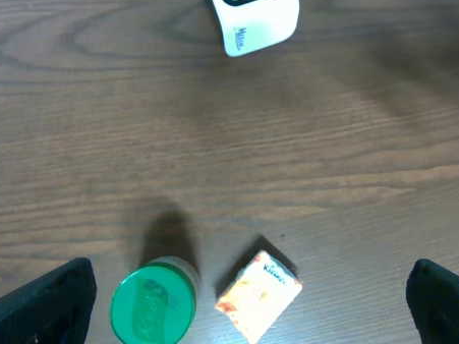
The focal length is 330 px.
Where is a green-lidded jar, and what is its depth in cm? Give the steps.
Pixel: (157, 293)
Edges: (112, 300), (196, 300)
Apparent span = 196 - 112 = 84 px
Real span ≈ 6.5 cm
Distance from the camera = focal length × real span / apparent span = 330 × 6.5 / 84 = 25.5 cm
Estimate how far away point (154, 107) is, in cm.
37.3
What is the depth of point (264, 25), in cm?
35.6
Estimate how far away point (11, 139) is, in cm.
35.5
